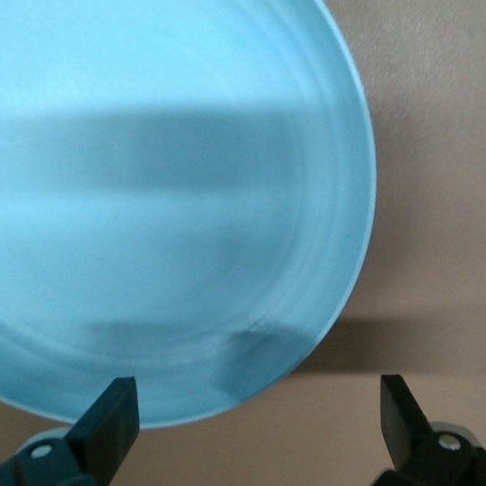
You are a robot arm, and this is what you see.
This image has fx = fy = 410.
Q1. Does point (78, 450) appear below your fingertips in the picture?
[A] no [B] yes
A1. [B]

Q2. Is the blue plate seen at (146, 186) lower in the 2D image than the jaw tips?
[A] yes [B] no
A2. [B]

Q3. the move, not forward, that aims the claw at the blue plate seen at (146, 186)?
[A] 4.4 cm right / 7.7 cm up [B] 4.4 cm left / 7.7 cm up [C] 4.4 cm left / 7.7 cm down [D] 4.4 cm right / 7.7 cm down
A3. [B]

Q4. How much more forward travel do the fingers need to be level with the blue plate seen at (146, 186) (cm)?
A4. 0.6 cm

